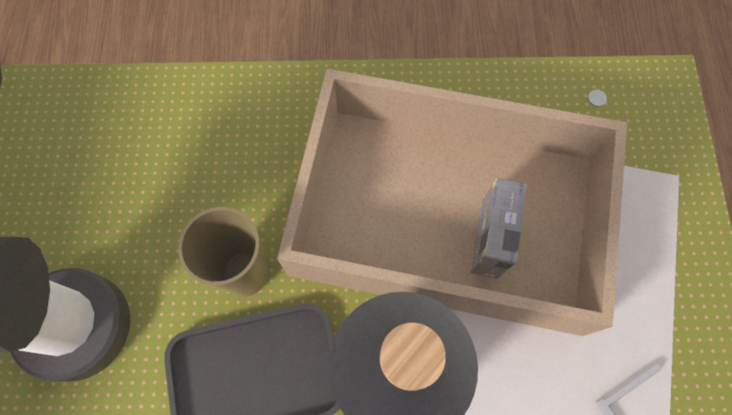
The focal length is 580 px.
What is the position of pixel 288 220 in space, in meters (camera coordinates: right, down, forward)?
(-0.071, 0.012, 0.537)

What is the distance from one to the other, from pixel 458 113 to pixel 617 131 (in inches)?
6.05

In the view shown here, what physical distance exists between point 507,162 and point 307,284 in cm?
25.1

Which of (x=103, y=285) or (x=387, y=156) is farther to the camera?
(x=387, y=156)

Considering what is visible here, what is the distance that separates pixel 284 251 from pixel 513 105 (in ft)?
0.86

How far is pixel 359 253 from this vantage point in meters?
0.60

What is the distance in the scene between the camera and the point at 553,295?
58.6cm

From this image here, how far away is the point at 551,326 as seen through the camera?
56.1 centimetres

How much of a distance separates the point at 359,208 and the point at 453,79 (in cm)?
19.0

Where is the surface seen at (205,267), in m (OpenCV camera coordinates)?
(-0.149, 0.056, 0.542)

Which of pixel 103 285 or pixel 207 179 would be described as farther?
pixel 207 179

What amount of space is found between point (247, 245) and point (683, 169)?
471mm

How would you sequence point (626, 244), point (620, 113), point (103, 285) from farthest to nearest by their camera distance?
point (620, 113) → point (626, 244) → point (103, 285)

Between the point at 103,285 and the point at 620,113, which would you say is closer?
the point at 103,285

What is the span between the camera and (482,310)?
558mm

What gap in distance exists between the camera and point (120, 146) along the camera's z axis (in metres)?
0.64

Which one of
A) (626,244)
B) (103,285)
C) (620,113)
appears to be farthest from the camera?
(620,113)

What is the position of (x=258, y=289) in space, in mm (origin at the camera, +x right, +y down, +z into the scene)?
(-107, 81, 581)

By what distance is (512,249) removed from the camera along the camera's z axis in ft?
1.73

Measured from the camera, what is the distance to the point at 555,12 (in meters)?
1.72

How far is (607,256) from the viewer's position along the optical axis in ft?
1.72

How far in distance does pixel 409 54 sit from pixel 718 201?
1.17 meters

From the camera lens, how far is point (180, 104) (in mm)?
660
